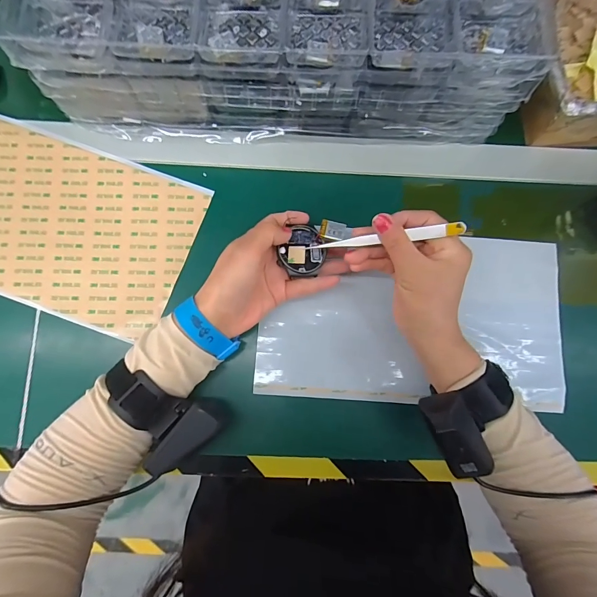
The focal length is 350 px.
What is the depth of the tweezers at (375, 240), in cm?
28.8
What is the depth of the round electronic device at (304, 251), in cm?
31.6
